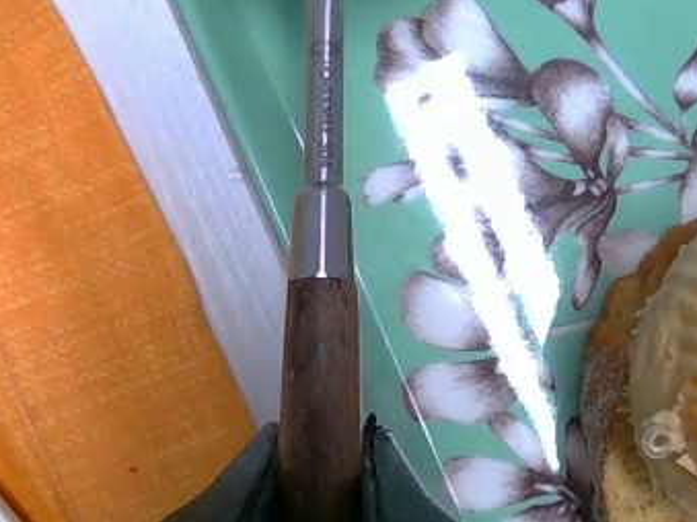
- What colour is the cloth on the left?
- Orange
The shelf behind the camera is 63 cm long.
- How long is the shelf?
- 63 cm
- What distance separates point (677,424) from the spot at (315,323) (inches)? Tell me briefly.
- Best guess: 2.5 in.
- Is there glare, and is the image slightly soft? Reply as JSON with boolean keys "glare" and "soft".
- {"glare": true, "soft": true}
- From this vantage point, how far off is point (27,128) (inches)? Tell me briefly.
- Around 7.3 in.
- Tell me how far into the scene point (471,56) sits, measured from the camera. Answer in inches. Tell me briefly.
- Maybe 7.3 in.
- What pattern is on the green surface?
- Brown and white flowers
